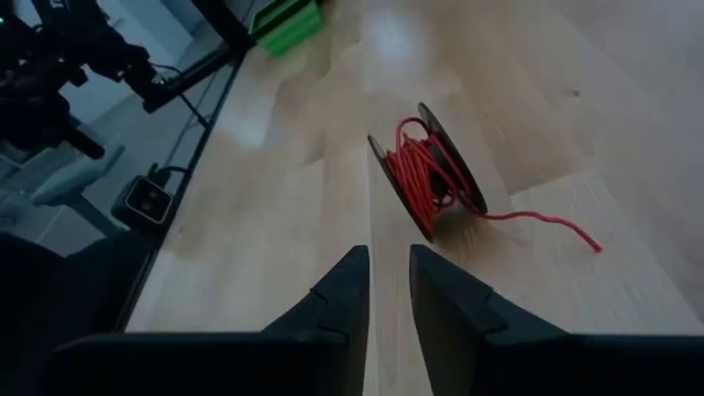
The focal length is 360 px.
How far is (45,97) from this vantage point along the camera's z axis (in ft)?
1.666

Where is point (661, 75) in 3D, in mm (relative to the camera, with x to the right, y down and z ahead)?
(176, -71, 204)

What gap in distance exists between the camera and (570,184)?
19.1 cm

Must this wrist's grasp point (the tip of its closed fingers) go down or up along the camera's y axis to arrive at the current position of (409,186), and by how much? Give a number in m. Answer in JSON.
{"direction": "up", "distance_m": 0.026}

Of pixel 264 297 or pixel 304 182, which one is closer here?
pixel 264 297

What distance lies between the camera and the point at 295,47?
0.568m

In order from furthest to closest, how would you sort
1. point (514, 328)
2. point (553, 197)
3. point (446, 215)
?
point (446, 215)
point (553, 197)
point (514, 328)

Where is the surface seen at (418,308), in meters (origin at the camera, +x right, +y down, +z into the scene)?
(0.016, 0.029, 0.093)

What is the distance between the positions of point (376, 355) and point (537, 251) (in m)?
0.098

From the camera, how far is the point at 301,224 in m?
0.284

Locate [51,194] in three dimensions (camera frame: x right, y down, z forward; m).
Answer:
(-0.691, -0.012, 0.804)

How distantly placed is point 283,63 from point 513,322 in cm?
55.8

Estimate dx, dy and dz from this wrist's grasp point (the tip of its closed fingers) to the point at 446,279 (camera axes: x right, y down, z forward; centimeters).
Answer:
(1.0, 0.0, -2.9)

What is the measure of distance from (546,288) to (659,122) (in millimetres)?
111

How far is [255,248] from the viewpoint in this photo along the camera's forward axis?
11.66 inches

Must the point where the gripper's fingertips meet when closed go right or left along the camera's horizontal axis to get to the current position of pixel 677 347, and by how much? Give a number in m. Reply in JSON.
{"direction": "right", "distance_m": 0.021}

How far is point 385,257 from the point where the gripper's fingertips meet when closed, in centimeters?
11.6

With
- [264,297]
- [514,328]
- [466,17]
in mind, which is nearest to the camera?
[514,328]

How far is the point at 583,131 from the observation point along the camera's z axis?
207 millimetres

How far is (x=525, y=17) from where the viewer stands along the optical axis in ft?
1.000

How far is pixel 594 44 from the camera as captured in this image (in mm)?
244

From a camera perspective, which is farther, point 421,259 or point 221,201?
point 221,201

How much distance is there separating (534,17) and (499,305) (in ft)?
1.023

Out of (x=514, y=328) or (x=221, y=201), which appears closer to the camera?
(x=514, y=328)

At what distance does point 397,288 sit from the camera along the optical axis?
0.206 meters

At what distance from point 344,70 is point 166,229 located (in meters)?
0.268

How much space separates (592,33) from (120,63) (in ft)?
2.595
